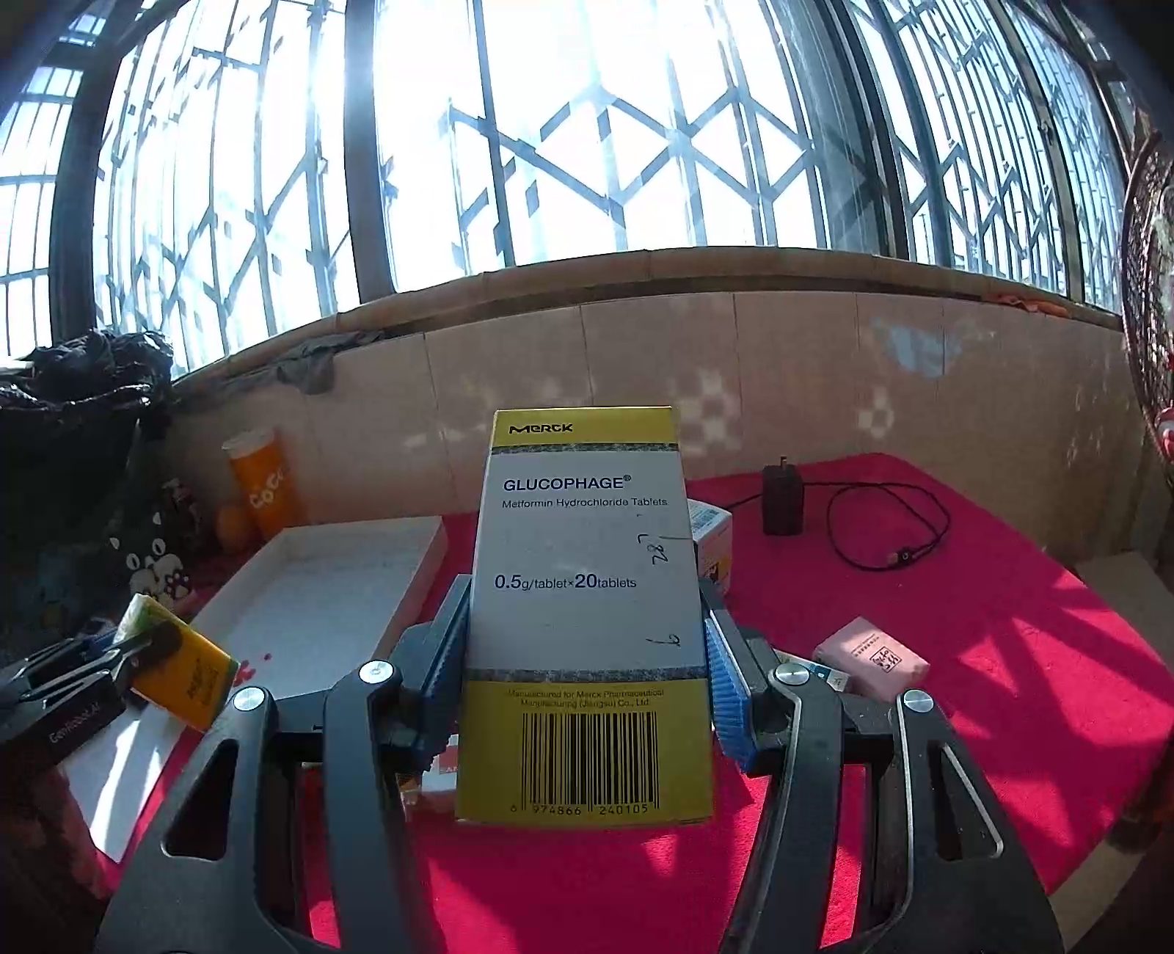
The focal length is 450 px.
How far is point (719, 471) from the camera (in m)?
0.603
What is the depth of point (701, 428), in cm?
58.1
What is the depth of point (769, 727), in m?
0.067
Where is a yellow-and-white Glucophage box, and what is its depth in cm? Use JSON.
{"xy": [585, 713], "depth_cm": 8.5}
